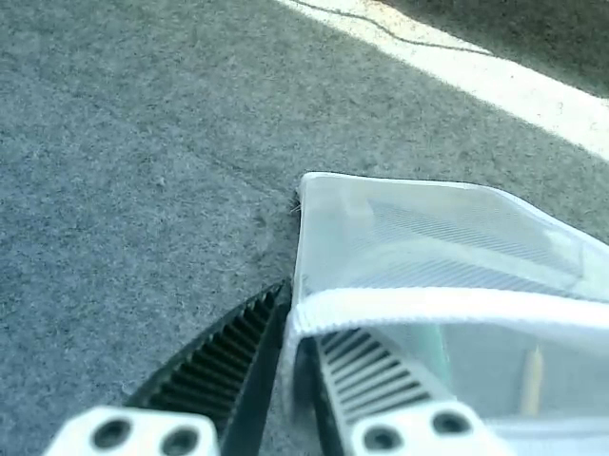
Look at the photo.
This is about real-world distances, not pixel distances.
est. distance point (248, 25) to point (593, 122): 27.8 cm
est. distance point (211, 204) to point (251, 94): 9.3 cm
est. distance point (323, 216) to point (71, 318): 16.6 cm
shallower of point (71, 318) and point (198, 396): point (198, 396)
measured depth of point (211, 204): 29.0 cm
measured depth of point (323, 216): 27.7 cm
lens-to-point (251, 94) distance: 32.1 cm
